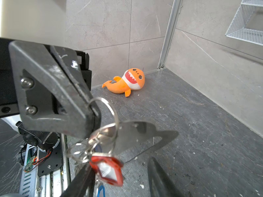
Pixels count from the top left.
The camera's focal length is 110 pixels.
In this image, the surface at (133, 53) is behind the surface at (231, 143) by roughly 26 centimetres.
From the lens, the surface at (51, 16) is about 9 centimetres away.
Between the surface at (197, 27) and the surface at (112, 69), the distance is 51 centimetres.
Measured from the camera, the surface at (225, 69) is 56 centimetres away.
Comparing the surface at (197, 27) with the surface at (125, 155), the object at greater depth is the surface at (197, 27).
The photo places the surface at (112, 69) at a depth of 70 centimetres.
